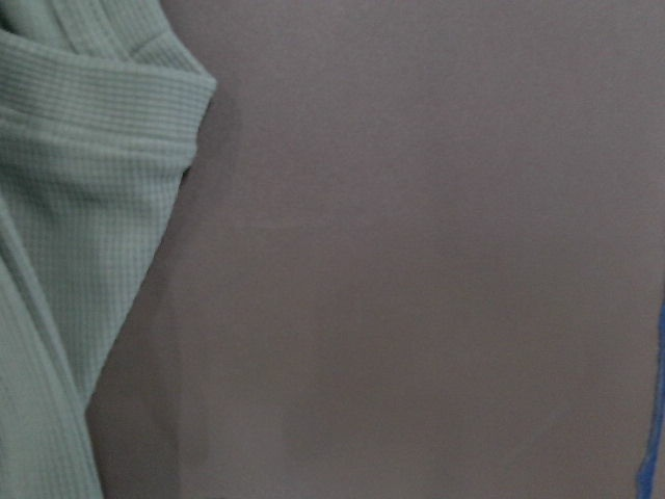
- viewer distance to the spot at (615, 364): 19.4 centimeters
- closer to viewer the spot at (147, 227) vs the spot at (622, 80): the spot at (147, 227)
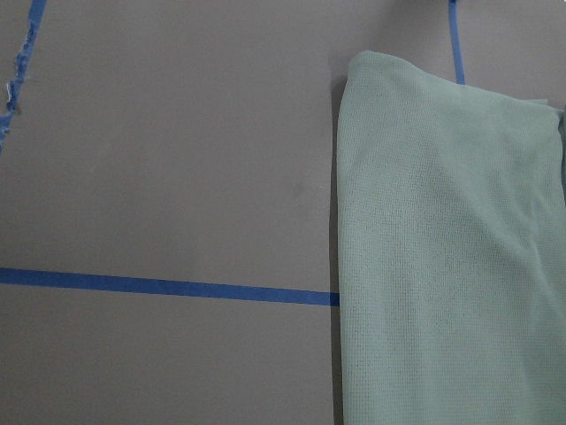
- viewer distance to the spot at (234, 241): 30.8 centimeters
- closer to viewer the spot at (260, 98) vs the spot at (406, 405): the spot at (406, 405)
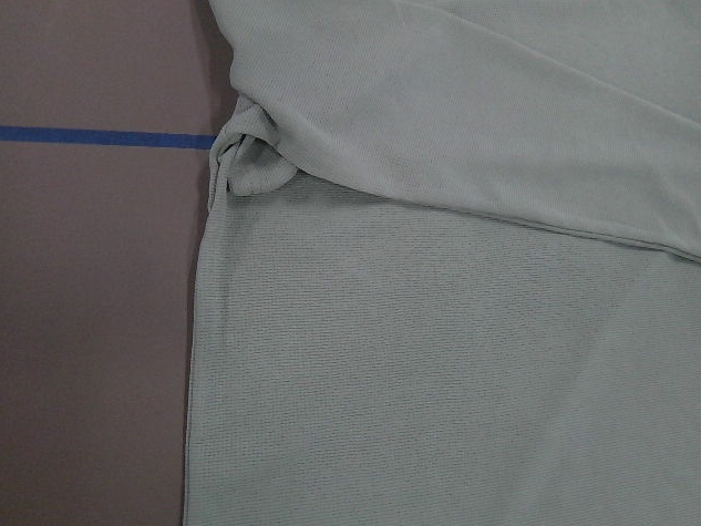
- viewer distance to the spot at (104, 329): 30.9 centimeters
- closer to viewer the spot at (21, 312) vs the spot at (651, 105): the spot at (21, 312)
